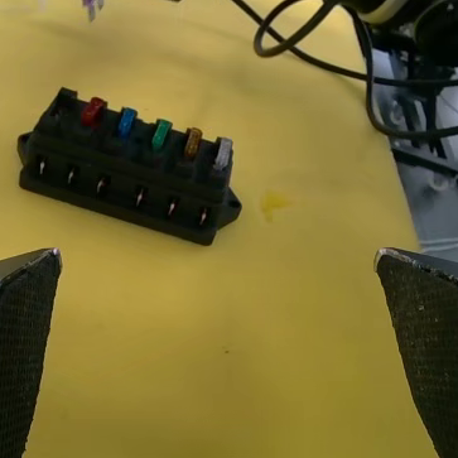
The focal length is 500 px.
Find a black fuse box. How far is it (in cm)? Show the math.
Location: (91, 157)
Opposite edges: (29, 133), (236, 198)
Size in pixels = sqrt((236 - 29)**2 + (198 - 133)**2) = 217 px
Real size ~ 10.6 cm
Depth = focal length * real size / size in pixels = 500 * 10.6 / 217 = 24.4 cm
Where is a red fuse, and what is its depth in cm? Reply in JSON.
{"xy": [91, 114], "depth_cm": 22.9}
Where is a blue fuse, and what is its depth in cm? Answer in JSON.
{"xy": [128, 116], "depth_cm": 23.5}
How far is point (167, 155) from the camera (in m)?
0.23
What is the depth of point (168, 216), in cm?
23.5
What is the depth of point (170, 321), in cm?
20.7
